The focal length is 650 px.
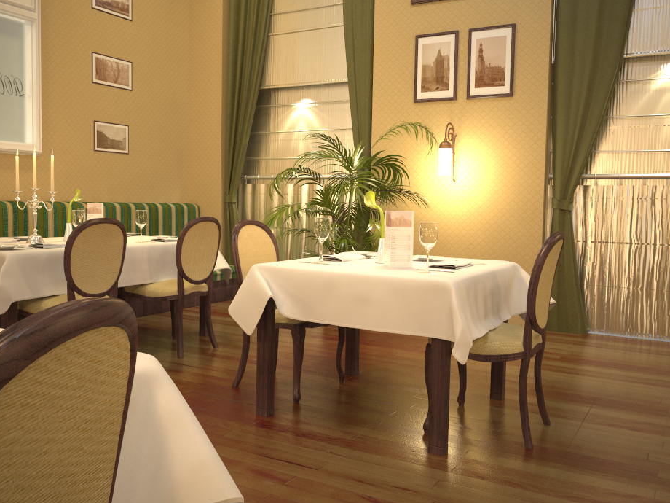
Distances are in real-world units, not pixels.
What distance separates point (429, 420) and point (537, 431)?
0.64 m

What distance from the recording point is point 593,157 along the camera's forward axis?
18.0 ft

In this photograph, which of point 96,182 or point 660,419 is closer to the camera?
point 660,419

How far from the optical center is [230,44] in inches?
276

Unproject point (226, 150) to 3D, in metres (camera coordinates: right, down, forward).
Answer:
(-1.22, -1.13, 7.19)

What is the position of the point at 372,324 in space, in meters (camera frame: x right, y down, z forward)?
(0.16, 0.32, 2.82)

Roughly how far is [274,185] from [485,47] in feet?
7.27

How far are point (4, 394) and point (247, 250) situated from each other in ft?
10.3

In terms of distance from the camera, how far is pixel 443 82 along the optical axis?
587cm

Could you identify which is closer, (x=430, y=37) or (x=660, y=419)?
(x=660, y=419)

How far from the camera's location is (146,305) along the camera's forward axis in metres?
5.89

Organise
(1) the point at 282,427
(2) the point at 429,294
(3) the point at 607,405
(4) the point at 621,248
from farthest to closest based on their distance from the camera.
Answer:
(4) the point at 621,248 → (3) the point at 607,405 → (1) the point at 282,427 → (2) the point at 429,294

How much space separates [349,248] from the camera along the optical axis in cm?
550

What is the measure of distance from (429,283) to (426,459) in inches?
29.0

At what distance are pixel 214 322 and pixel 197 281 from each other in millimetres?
1263

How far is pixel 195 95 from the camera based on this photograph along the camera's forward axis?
734 cm

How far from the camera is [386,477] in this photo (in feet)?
8.31

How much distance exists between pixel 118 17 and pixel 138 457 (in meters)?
6.23

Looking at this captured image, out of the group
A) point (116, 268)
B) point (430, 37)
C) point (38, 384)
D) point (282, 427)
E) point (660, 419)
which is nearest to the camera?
point (38, 384)

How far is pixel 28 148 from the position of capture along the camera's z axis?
5604mm

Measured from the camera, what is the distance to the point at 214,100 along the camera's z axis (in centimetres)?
721

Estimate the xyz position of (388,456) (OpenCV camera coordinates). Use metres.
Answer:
(0.23, 0.86, 2.73)
